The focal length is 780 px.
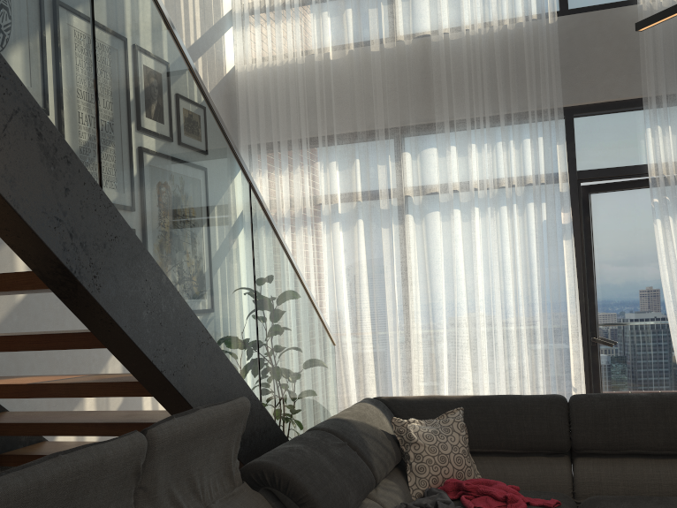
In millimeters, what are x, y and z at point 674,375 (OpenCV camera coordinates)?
(2263, 823, 5316)

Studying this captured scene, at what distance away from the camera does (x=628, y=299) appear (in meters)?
5.46

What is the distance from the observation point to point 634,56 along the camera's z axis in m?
5.25

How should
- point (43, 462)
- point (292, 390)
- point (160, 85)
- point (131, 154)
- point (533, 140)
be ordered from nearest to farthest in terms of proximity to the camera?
point (43, 462)
point (131, 154)
point (160, 85)
point (292, 390)
point (533, 140)

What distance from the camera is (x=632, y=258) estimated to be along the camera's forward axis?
215 inches

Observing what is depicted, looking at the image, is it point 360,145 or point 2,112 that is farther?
point 360,145

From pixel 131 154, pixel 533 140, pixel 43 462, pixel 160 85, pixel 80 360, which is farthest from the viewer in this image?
pixel 533 140

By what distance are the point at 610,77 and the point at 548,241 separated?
117 centimetres

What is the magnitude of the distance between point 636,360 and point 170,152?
4.06 meters

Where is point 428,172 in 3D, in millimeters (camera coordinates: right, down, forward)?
(630, -571, 5568)

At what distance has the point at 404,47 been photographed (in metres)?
5.62

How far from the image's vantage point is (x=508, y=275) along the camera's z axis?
17.6ft

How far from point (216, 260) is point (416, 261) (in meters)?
2.84

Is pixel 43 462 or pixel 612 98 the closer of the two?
pixel 43 462

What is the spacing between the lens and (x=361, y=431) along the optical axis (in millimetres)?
3277

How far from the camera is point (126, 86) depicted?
2.26 meters

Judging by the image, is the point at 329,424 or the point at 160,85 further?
the point at 329,424

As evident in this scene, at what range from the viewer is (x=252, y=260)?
3.08 m

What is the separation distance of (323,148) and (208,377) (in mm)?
3301

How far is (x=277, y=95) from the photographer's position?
580 centimetres

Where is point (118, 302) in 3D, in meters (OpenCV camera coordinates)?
(-0.58, 0.13, 2.06)

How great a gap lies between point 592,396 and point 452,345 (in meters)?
1.71

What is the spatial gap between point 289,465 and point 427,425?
121 centimetres
